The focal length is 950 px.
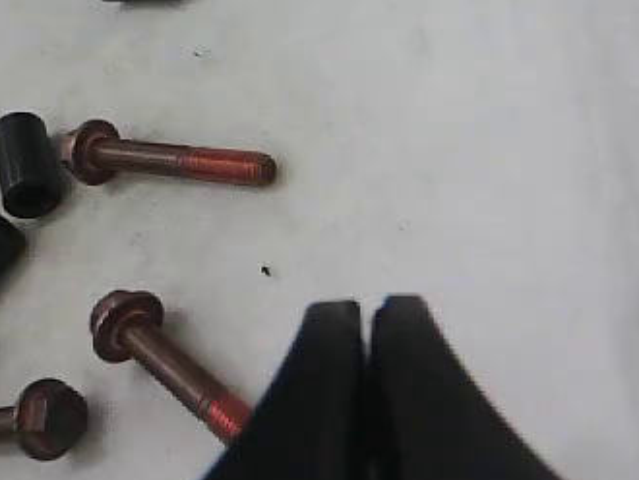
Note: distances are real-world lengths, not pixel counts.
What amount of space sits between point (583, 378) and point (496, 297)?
0.03 meters

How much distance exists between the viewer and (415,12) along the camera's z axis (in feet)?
0.84

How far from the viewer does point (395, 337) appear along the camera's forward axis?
11.2cm

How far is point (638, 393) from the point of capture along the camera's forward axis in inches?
7.38

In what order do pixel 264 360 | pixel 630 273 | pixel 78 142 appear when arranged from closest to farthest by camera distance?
pixel 630 273 < pixel 264 360 < pixel 78 142

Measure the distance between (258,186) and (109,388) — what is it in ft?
0.21

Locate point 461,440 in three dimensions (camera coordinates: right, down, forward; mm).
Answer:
(13, 18, 91)

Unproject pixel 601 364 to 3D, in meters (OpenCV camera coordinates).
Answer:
(0.056, 0.025, 0.193)

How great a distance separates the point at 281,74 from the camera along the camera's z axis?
0.901ft

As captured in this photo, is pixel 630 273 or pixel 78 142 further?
pixel 78 142

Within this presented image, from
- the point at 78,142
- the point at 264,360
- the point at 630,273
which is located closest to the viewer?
the point at 630,273

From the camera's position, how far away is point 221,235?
0.856 ft

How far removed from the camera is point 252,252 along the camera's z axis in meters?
0.25

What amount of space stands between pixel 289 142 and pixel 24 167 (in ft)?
0.29

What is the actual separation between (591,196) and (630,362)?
3.8 centimetres

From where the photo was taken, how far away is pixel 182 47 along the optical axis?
30.4 centimetres

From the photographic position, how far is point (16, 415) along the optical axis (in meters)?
0.25

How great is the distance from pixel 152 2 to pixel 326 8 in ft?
0.25

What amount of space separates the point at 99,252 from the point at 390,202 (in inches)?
3.77

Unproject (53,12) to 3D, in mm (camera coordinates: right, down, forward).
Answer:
(-100, -85, 352)

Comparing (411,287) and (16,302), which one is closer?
(411,287)

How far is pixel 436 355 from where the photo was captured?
108mm

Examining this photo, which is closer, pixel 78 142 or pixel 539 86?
pixel 539 86
